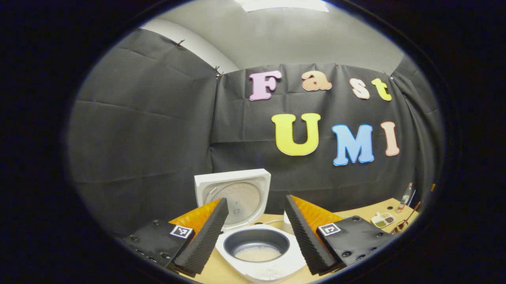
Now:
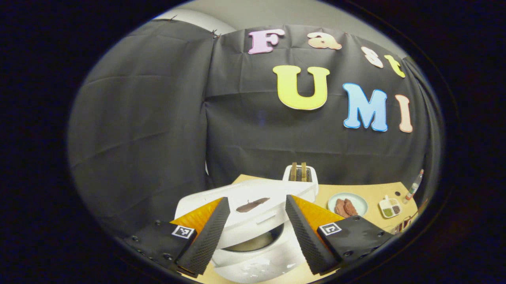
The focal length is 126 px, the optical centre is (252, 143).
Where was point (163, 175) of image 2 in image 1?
[171, 210]
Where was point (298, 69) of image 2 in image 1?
[293, 117]
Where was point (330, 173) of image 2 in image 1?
[324, 204]
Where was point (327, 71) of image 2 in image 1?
[318, 117]
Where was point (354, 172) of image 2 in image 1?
[346, 201]
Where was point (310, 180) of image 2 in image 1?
hidden
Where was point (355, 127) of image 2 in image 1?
[343, 164]
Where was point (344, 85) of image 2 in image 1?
[333, 127]
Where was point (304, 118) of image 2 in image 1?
[299, 162]
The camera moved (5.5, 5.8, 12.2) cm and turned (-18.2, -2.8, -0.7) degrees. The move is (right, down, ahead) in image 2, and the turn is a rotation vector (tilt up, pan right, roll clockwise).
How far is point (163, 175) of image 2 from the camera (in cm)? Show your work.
Same point in image 1: (171, 210)
Lens distortion: too large to triangulate
Estimated depth ≈ 62.7 cm
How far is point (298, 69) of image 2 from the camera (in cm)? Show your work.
Same point in image 1: (293, 117)
Lens distortion: too large to triangulate
Estimated depth ≈ 60.6 cm
